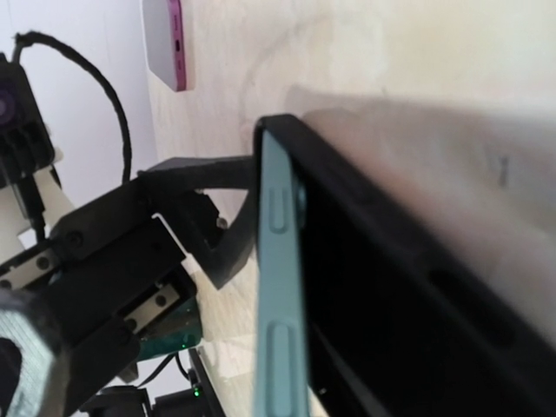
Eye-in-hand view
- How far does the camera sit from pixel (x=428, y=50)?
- approximately 7.9cm
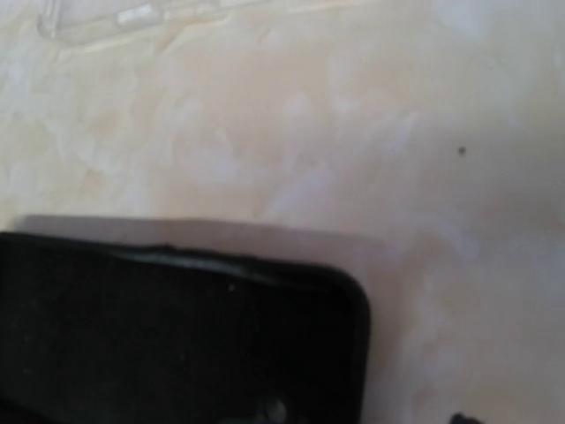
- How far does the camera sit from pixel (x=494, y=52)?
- approximately 12.0cm
